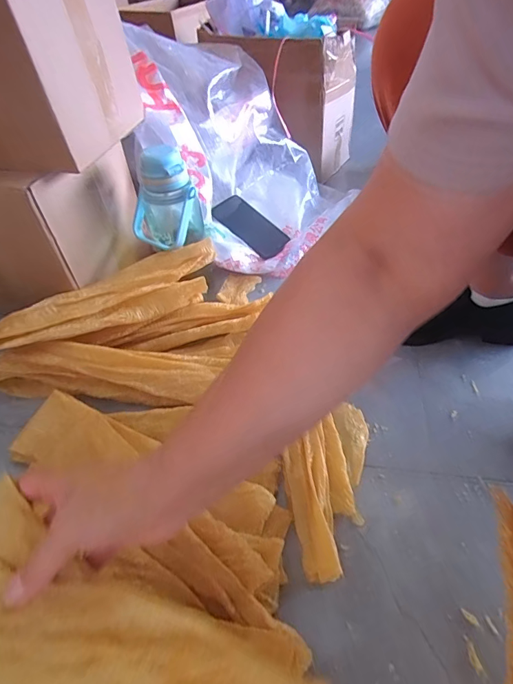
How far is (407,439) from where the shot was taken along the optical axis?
0.521 m

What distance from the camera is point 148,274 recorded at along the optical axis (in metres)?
0.623

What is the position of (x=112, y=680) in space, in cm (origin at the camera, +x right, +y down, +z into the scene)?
(-8.6, 20.5, 28.0)

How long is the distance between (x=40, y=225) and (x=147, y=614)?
1.541 ft

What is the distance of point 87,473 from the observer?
0.294 m

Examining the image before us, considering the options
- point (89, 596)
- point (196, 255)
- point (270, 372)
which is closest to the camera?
point (270, 372)

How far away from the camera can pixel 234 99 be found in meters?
0.749

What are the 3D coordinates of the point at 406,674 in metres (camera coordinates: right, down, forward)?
(0.136, 0.292, 0.382)

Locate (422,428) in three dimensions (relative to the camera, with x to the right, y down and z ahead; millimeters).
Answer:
(221, 111, 529)

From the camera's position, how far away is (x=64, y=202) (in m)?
0.560

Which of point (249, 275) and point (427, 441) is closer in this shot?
point (427, 441)

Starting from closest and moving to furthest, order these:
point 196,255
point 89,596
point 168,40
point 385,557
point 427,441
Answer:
1. point 89,596
2. point 385,557
3. point 427,441
4. point 196,255
5. point 168,40

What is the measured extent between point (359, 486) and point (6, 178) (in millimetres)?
587

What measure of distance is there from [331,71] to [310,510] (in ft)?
2.766

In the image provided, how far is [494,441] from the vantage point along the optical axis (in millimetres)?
510

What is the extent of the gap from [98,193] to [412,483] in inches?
23.82

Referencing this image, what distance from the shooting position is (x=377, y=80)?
0.370 m

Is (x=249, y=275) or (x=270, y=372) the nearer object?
(x=270, y=372)

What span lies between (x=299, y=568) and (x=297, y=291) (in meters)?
0.313

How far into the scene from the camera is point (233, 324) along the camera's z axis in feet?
2.040

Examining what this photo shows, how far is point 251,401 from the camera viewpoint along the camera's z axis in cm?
26.1

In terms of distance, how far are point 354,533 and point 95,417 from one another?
335mm
